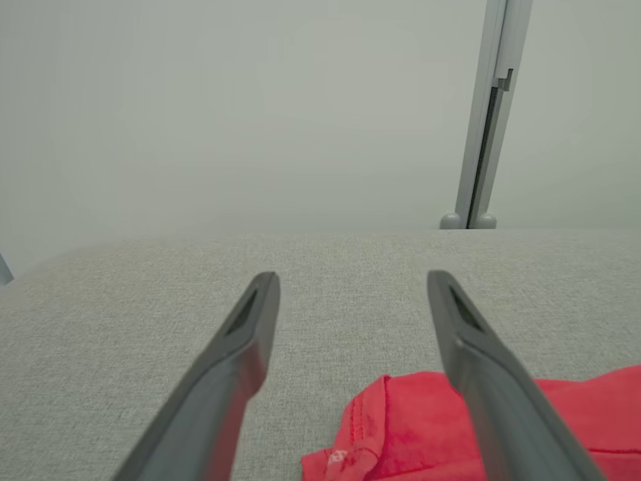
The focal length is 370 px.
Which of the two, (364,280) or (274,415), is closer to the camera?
(274,415)

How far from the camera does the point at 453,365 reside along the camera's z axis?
7.9 centimetres

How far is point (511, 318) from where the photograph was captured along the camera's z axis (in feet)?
0.845

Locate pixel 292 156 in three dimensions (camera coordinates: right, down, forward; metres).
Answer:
(-0.050, -0.154, 0.702)

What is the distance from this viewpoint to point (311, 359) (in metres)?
0.242

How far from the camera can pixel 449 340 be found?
0.081 m

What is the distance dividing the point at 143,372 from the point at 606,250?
42.0cm

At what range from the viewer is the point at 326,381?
8.82 inches

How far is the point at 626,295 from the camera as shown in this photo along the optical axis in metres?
0.271

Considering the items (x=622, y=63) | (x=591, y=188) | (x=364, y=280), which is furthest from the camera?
(x=591, y=188)

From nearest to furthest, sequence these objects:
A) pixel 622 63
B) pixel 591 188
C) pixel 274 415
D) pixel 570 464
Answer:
pixel 570 464, pixel 274 415, pixel 622 63, pixel 591 188

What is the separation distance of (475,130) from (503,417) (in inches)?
26.96

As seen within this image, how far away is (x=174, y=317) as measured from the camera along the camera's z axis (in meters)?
0.295

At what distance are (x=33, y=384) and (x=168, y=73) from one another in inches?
21.46

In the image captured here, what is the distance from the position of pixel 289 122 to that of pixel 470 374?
2.129ft

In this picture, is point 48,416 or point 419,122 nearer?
point 48,416

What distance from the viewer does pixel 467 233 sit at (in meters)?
0.389

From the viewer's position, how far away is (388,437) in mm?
169

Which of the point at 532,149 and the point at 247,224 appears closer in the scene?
the point at 532,149

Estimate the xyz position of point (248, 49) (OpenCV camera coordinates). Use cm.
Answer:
(-11.3, -30.7, 61.9)

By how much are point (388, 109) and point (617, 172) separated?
1.525 feet

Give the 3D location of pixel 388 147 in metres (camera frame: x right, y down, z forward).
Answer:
(0.126, -0.170, 0.681)

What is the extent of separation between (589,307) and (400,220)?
50.0 centimetres
